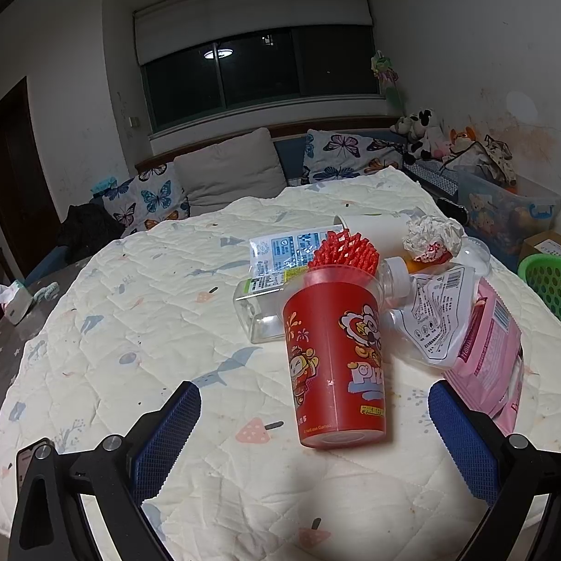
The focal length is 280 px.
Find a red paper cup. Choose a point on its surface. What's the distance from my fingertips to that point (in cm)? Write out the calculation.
Where the fingertips would meet: pixel (311, 377), depth ~ 13.1 cm
Red paper cup: pixel (332, 303), depth ~ 19.2 cm
Ahead = object depth - fingertip depth = 19.2 - 13.1 = 6.1 cm
Right of the fingertips ~ 1.4 cm
Down from the fingertips ~ -3.5 cm
Straight-line distance = sqrt(ahead**2 + right**2 + down**2) = sqrt(6.1**2 + 1.4**2 + (-3.5)**2) = 7.2 cm
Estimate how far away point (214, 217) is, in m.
0.58
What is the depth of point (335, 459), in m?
0.18
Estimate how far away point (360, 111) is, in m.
1.96
